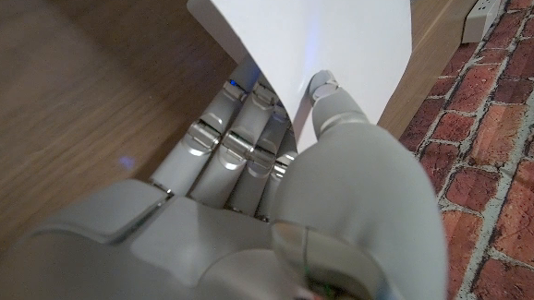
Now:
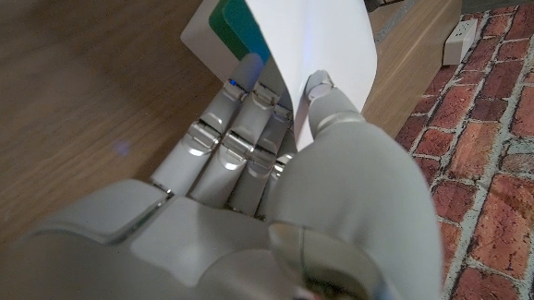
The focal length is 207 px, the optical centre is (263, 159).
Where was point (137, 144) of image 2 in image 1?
[141, 132]
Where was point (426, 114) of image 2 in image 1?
[443, 97]
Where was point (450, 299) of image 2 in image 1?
[470, 291]
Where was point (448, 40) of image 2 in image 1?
[470, 14]
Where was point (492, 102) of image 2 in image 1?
[518, 82]
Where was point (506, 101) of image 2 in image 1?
[533, 81]
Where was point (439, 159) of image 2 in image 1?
[458, 144]
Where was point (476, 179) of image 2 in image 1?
[499, 166]
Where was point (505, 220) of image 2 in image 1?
[532, 209]
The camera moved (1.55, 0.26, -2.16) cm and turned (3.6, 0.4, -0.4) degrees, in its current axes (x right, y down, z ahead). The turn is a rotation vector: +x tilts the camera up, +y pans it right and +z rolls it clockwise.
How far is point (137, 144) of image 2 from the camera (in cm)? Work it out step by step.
Match in image 1: (141, 132)
Lens distortion: small
Without the rotation = (141, 132) rotated by (-3.6, -0.4, 0.4) degrees = (140, 144)
Shift in x = 140 - 137 = 3 px, too small to triangulate
Depth ≈ 18.0 cm
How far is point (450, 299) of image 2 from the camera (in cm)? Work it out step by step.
Match in image 1: (470, 291)
Lens distortion: small, but non-square pixels can throw off triangulation
Depth ≈ 31.4 cm
